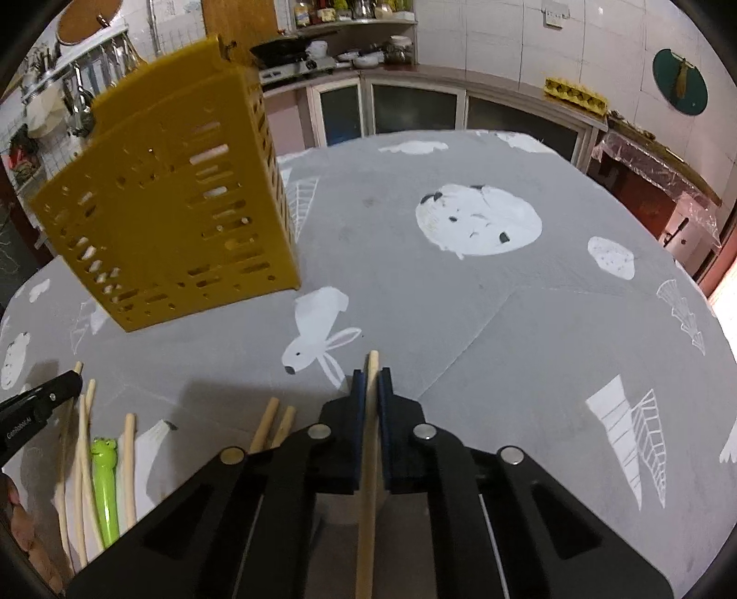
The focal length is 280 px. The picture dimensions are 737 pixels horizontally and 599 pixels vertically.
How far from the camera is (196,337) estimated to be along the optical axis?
0.15m

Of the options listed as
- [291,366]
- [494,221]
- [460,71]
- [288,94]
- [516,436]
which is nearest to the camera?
[516,436]

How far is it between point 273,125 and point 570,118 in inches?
44.99

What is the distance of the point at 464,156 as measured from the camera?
0.28 m

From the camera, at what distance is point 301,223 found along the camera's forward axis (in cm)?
21.0

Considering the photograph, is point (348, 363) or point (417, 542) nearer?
point (417, 542)

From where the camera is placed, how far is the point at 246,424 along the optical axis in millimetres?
120

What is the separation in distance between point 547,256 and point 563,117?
0.92 m

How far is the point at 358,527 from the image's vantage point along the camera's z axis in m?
0.09

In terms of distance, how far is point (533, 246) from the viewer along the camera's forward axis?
0.18m

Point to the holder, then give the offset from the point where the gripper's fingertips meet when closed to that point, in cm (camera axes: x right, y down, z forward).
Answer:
(175,221), offset (-10.1, -7.8, -1.2)

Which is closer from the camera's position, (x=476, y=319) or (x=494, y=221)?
(x=476, y=319)

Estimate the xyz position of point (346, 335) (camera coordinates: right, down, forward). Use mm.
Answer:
(-12, 17, 149)

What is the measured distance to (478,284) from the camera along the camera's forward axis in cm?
16.6

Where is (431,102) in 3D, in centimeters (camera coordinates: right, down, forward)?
(26.5, -85.3, 97.5)

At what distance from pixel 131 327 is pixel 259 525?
197mm

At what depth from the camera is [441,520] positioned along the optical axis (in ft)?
0.15

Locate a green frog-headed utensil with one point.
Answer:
(105, 479)

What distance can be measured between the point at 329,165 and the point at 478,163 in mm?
160
